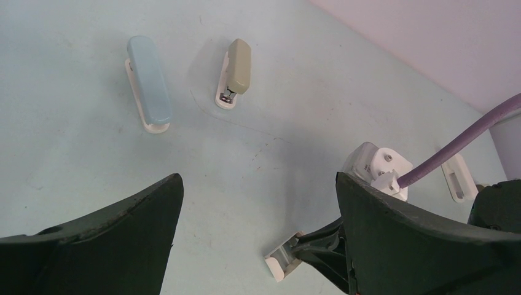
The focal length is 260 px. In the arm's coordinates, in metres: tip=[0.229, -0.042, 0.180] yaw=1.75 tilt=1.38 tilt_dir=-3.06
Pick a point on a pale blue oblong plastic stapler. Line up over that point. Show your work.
Pale blue oblong plastic stapler: pixel (142, 64)
Going straight down, the gripper lands at: (187, 230)
Offset right in the image ≈ -0.083 m
Offset up in the image ≈ 0.161 m
Image right, in the arm's axes = (cos(yaw), sin(yaw)) = (cos(1.75), sin(1.75)) = (-0.178, 0.984)
Image up, in the arm's axes = (-sin(yaw), cos(yaw)) = (-0.984, -0.178)
Move = offset right * image right + offset up * image up = -0.083 * (-0.178, 0.984) + 0.161 * (-0.984, -0.178) = (-0.144, -0.110) m
Target = tip + move = (0.229, -0.042) + (-0.144, -0.110) = (0.085, -0.152) m
Length of the move = sqrt((-0.144)^2 + (-0.110)^2) = 0.181 m
Lined up to begin with (within 0.02 m)? 0.181 >= 0.02, so no
